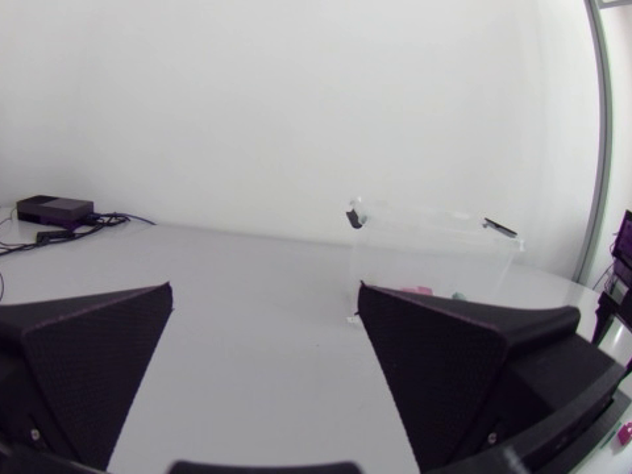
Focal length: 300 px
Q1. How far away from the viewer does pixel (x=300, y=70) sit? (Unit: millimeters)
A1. roughly 686mm

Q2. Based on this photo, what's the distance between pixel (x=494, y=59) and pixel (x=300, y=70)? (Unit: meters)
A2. roughly 0.664m

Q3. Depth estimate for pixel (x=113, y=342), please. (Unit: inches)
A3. roughly 2.4in

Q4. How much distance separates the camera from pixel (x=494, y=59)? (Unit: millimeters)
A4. roughly 731mm

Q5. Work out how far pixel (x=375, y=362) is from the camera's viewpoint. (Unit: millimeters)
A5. roughly 374mm

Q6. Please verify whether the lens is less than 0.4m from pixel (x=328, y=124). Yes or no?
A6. no

